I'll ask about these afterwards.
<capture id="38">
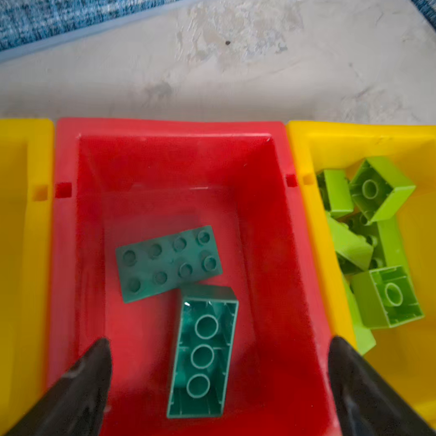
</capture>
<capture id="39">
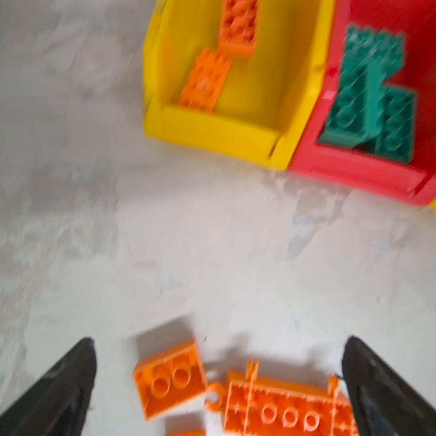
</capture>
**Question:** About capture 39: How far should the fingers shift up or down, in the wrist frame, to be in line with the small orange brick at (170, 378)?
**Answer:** Down: 11.9 cm.

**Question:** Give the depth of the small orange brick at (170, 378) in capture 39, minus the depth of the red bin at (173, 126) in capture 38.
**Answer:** 5.9 cm.

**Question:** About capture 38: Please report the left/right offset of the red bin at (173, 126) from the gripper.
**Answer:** Left: 2.2 cm.

